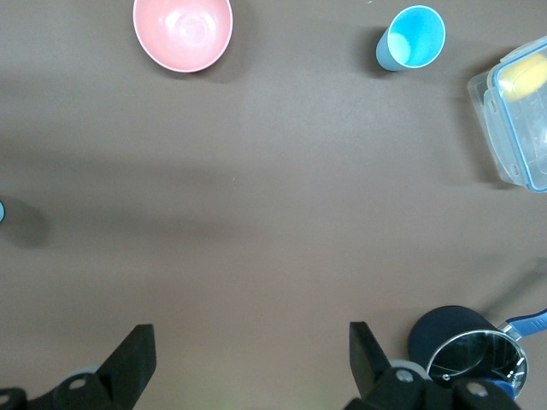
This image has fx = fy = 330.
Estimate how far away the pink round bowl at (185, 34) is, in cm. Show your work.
Actual size ≈ 12.9 cm
Edges: (137, 36), (230, 36)
Size in the image = 230 − 137 = 93 px
Depth = focal length × actual size / size in the image = 330 × 12.9 / 93 = 45.8 cm
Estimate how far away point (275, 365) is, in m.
0.63
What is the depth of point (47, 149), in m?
0.53
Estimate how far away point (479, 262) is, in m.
0.59
